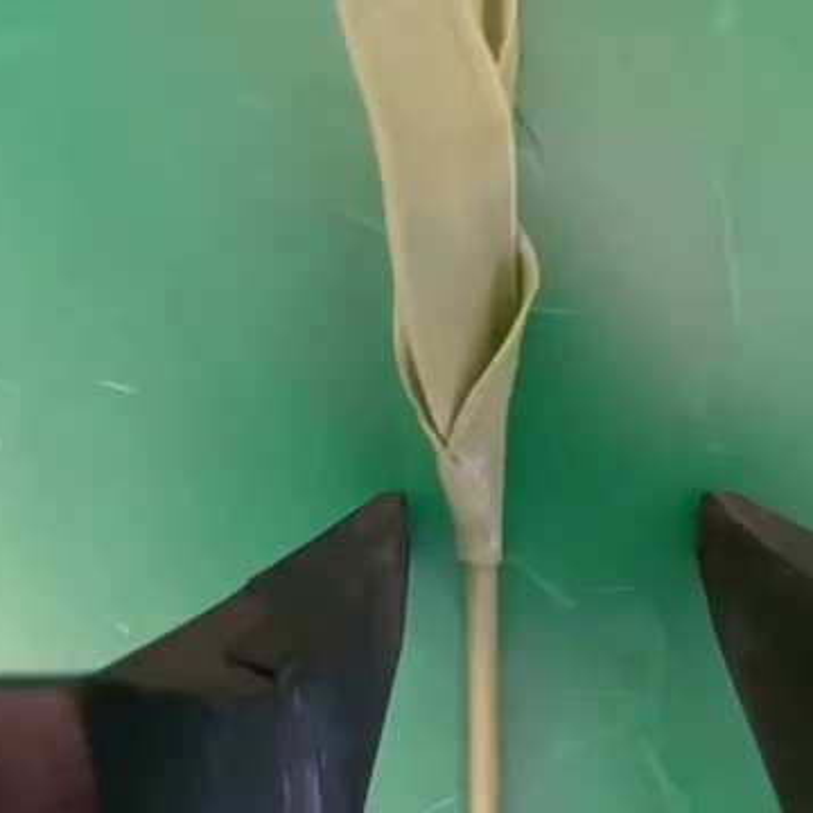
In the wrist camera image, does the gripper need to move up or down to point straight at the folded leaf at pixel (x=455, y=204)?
The answer is up.
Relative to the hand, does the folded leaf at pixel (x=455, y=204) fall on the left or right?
Confirmed: left.
